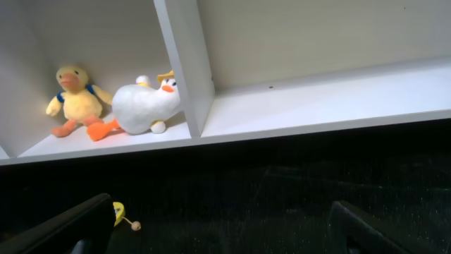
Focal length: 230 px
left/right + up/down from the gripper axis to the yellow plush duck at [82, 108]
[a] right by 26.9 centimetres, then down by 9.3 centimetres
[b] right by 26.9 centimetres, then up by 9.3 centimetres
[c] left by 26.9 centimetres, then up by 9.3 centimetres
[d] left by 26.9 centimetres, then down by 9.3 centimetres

[d]

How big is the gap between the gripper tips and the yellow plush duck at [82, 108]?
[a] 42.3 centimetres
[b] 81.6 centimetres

[a]

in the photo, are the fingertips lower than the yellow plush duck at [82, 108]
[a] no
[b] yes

[b]

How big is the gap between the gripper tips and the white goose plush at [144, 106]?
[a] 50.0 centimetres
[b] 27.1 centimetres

[b]

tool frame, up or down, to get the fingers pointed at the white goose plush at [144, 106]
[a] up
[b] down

[b]

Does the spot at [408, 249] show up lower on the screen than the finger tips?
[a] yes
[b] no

[a]

